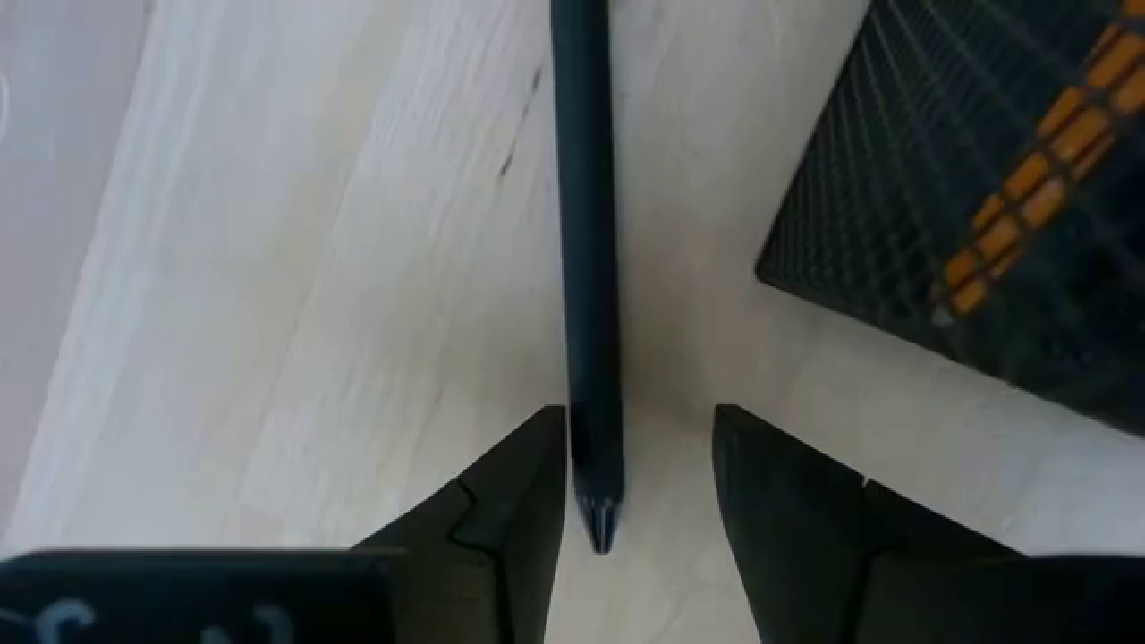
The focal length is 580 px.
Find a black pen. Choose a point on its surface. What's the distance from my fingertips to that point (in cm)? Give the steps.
Where the fingertips would meet: pixel (631, 429), depth: about 11.0 cm
Black pen: pixel (585, 269), depth: about 10.4 cm
Forward = object depth - fingertip depth = 10.4 - 11.0 = -0.6 cm
Right of the fingertips: about -0.9 cm
Down from the fingertips: about -3.0 cm
Distance = sqrt(forward^2 + right^2 + down^2) = sqrt((-0.6)^2 + (-0.9)^2 + (-3.0)^2) = 3.2 cm
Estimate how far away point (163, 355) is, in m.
0.12
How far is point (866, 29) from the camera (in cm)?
9.7
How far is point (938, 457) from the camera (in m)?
0.11
